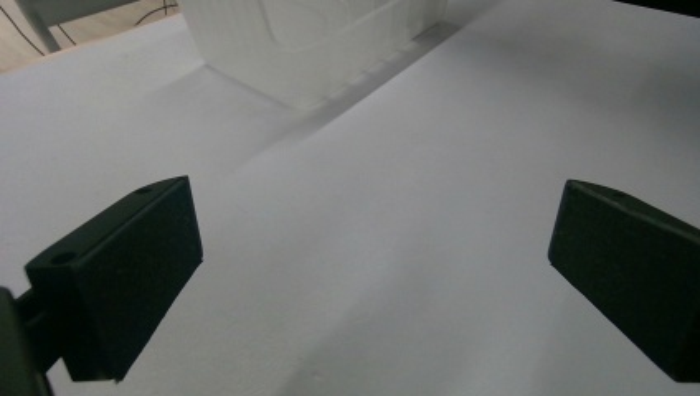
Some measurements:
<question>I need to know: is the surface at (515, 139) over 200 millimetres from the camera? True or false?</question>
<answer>true</answer>
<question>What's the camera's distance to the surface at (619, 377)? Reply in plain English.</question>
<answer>Close to 143 millimetres.</answer>
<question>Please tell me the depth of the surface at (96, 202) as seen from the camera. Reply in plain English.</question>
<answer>That's 208 millimetres.</answer>
